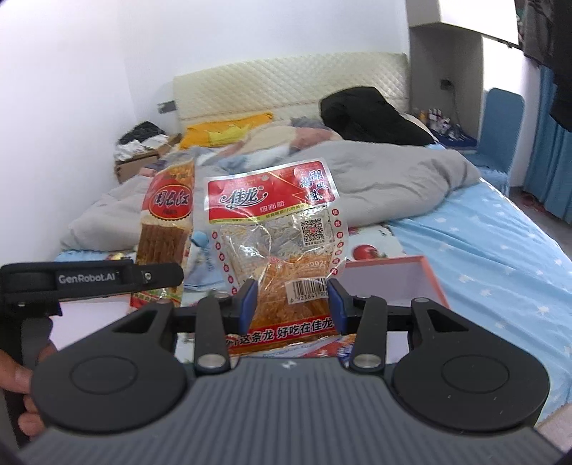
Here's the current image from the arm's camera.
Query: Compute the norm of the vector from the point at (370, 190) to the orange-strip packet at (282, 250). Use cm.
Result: Approx. 67.9 cm.
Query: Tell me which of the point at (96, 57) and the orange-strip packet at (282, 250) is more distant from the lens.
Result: The point at (96, 57).
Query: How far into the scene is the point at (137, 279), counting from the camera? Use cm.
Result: Approx. 12.7 cm.
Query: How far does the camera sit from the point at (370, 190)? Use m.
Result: Approx. 0.784 m.
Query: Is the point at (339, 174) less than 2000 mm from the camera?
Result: Yes.
